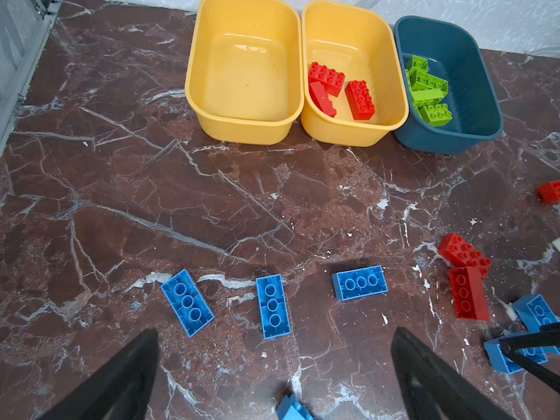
- the surface at [92, 214] to the blue plastic brick at pixel [272, 307] straight line: 25.9 cm
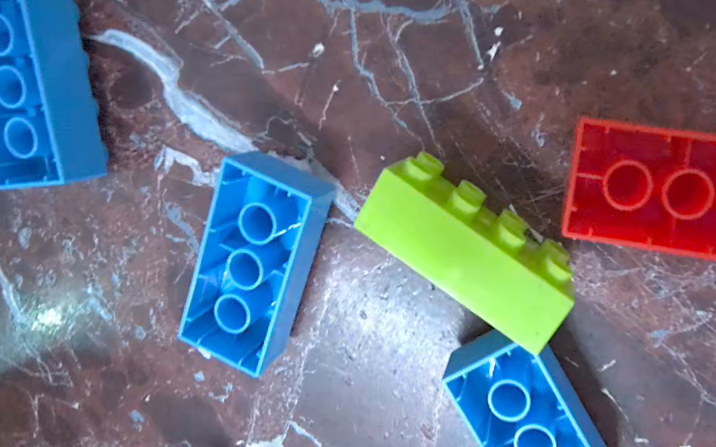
- the blue brick at pixel [534, 442] to the lime brick at pixel [466, 251] straight line: 6.7 cm
